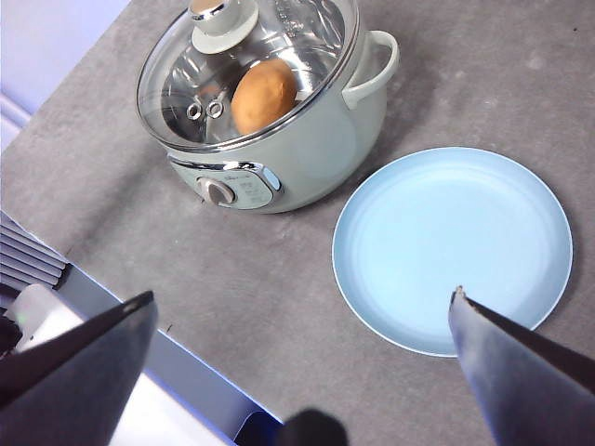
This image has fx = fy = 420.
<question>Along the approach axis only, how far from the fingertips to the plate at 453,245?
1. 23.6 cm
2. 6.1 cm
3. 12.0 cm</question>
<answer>1.</answer>
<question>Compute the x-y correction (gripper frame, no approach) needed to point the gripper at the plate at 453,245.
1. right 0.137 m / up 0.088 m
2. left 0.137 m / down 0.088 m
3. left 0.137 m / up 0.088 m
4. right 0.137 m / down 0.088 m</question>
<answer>4.</answer>
